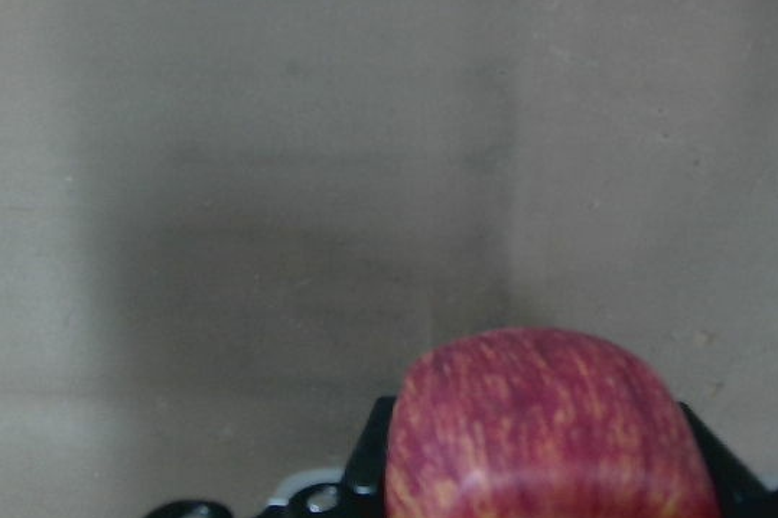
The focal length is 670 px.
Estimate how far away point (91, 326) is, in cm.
15.9
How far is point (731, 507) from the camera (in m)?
0.108
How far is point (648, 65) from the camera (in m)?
0.146
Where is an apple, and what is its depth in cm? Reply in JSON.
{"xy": [540, 446], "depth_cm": 11.1}
